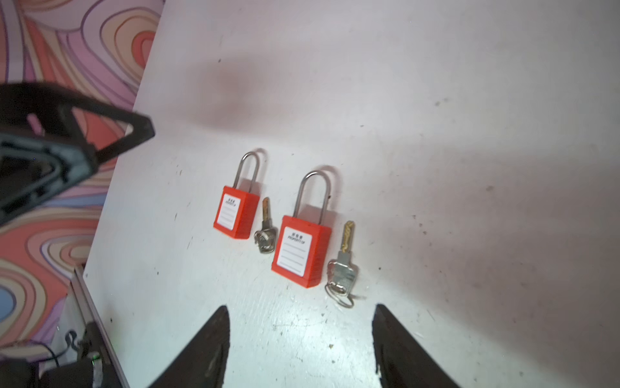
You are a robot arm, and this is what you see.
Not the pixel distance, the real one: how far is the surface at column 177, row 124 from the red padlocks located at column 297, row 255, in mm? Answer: ~328 mm
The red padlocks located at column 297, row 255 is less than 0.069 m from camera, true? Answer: No
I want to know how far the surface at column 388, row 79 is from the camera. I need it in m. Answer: ~0.177 m
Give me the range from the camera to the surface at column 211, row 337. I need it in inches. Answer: ~3.0 in
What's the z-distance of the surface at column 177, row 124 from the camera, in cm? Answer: ~37.3 cm
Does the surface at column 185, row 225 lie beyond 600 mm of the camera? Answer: No
